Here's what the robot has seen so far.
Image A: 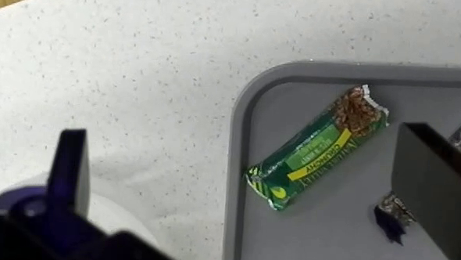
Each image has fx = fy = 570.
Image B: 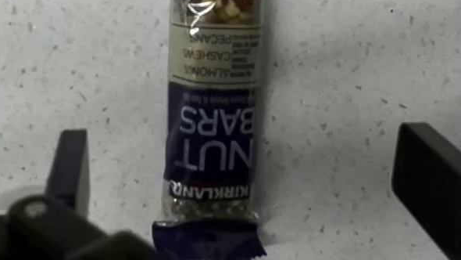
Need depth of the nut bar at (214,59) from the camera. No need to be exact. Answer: 0.21m
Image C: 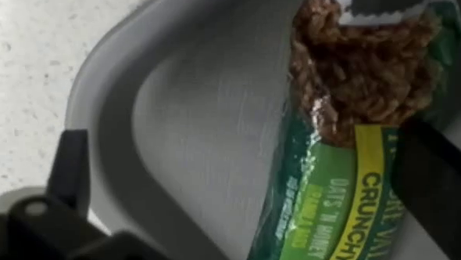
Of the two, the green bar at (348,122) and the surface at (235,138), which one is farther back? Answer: the surface at (235,138)
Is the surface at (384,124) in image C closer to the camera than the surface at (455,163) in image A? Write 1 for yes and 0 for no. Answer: 0
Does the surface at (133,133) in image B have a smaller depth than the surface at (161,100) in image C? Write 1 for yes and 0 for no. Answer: 0
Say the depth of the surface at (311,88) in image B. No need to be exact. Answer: 0.24m
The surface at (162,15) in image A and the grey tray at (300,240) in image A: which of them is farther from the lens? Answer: the grey tray at (300,240) in image A
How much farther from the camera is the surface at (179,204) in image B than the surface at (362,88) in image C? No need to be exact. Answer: 0.07m
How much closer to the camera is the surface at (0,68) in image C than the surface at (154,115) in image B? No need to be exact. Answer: 0.03m
